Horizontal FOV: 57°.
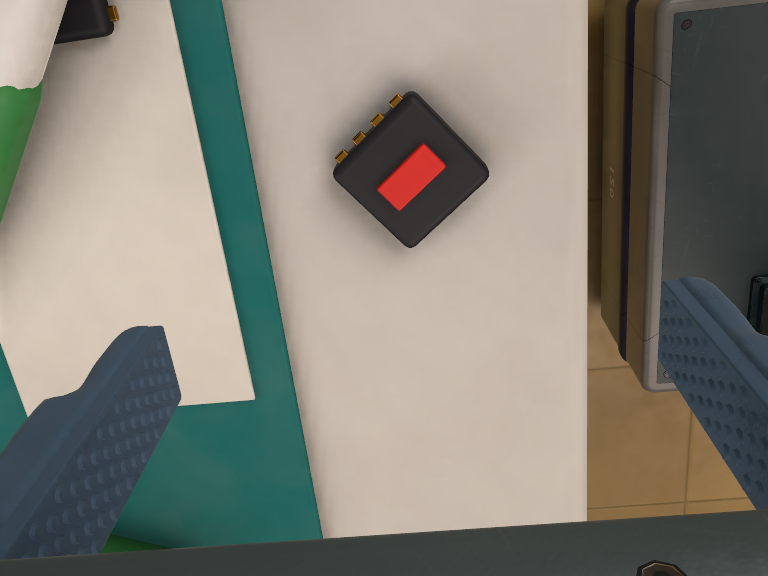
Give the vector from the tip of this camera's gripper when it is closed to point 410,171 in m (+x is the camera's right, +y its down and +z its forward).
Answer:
(0.005, -0.061, 0.136)

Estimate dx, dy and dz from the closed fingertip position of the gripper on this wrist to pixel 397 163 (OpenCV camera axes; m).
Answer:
(0.000, -0.065, 0.138)

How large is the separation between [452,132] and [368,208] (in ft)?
0.158

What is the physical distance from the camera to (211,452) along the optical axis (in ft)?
1.237

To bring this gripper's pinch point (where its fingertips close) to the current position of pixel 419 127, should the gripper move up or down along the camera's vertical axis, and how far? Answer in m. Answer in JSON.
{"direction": "up", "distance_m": 0.079}

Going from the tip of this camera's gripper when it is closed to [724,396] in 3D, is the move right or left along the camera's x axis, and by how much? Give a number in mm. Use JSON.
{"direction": "right", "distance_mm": 54}

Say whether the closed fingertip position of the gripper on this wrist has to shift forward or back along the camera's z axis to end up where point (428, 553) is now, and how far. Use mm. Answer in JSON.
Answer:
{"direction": "back", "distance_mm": 91}

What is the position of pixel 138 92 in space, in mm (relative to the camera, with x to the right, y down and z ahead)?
(-103, -82, 300)

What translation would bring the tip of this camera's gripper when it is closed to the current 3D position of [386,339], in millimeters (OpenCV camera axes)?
(-5, 13, 190)

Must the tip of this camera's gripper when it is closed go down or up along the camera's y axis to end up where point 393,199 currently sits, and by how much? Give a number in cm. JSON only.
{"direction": "up", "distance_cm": 5.0}

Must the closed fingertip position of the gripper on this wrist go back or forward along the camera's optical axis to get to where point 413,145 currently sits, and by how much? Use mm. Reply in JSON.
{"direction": "forward", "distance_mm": 135}

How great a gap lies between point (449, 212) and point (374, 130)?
0.048 metres

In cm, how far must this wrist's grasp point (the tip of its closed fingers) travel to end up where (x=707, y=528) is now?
9.7

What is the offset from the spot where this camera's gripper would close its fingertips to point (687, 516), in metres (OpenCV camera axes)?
(0.025, 0.011, -0.090)

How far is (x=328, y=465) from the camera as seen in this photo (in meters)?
0.386

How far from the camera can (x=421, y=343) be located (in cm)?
35.4

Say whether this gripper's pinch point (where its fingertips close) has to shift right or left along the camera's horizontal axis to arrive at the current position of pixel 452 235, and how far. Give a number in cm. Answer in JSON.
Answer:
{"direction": "right", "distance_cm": 2.6}

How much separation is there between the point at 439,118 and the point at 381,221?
50mm

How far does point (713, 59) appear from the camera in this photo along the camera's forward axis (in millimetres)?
769

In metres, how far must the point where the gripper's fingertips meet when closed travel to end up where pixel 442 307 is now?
0.184
